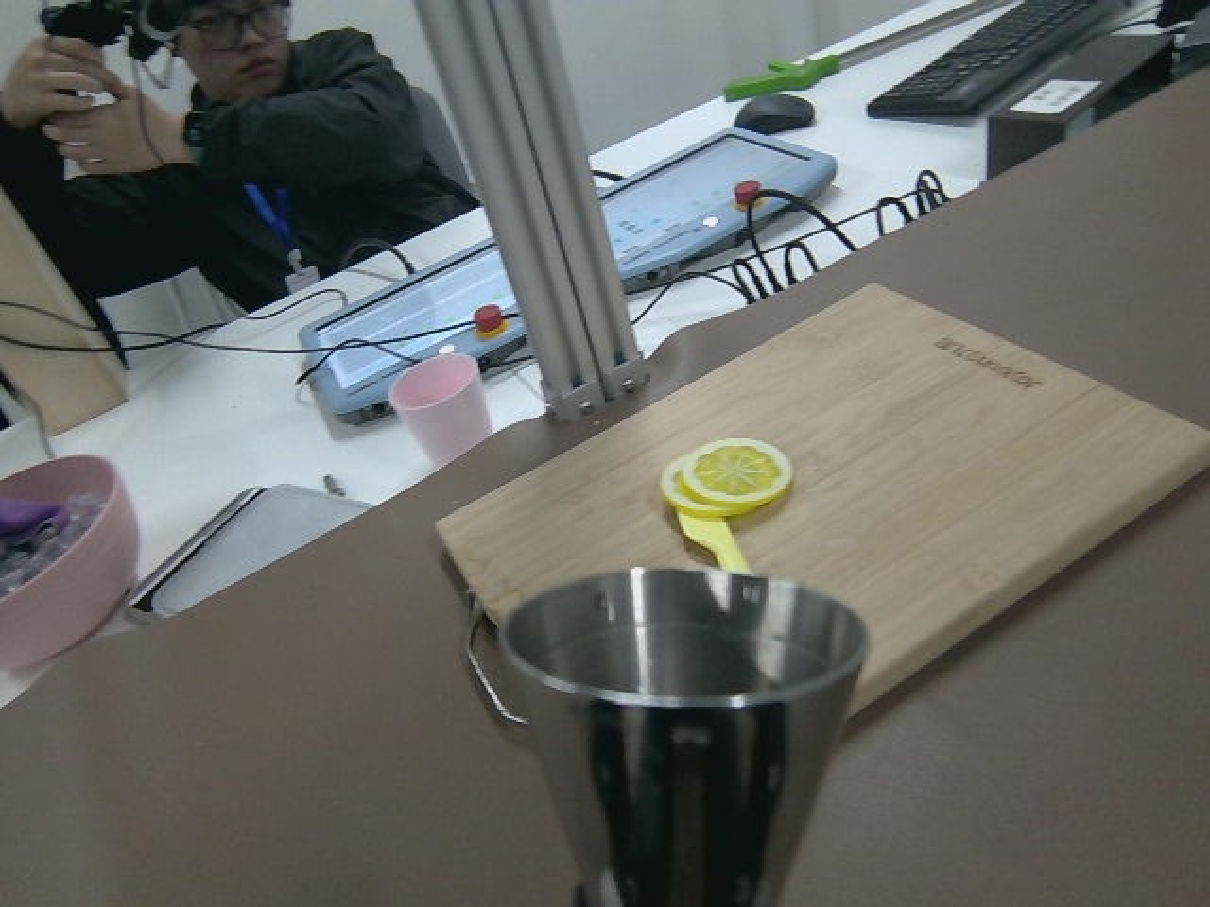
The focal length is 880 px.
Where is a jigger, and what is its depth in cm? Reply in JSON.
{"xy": [687, 718], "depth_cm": 14.1}
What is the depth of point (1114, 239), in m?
0.589
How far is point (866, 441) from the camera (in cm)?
47.1
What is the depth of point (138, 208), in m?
1.130
